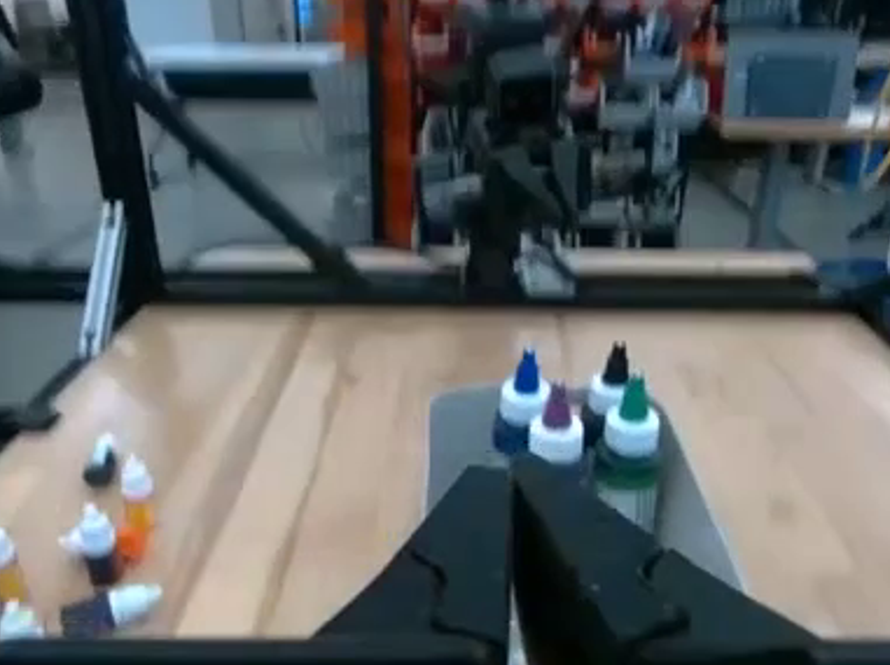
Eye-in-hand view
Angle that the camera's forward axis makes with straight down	64°
